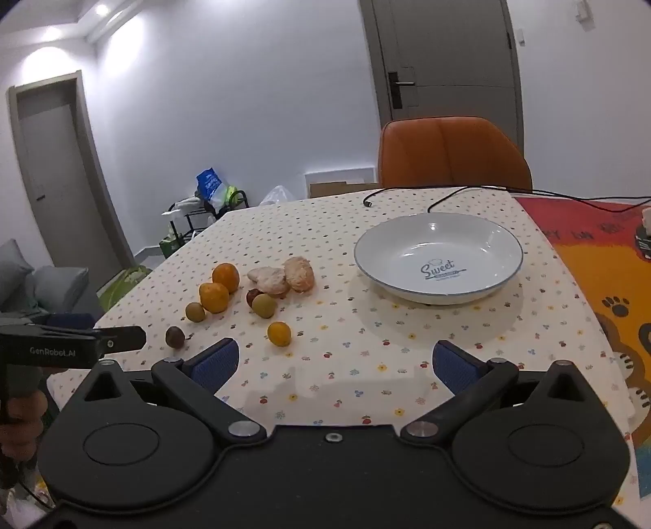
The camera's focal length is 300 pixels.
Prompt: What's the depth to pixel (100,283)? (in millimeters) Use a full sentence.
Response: Pixel (100,283) lies at roughly 2246 millimeters from the camera.

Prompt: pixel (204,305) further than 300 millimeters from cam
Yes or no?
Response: yes

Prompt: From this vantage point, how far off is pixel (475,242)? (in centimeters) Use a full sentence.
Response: From the viewpoint of this photo, pixel (475,242) is 39.5 centimeters away.

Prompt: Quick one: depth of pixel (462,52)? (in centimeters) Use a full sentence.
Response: From the viewpoint of this photo, pixel (462,52) is 132.7 centimeters away.

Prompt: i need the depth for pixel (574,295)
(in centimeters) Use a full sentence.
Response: Measured from the camera, pixel (574,295) is 27.3 centimeters away.

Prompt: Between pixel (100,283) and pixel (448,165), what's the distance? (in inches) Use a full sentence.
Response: Measured in 3D, the distance from pixel (100,283) to pixel (448,165) is 116.1 inches.

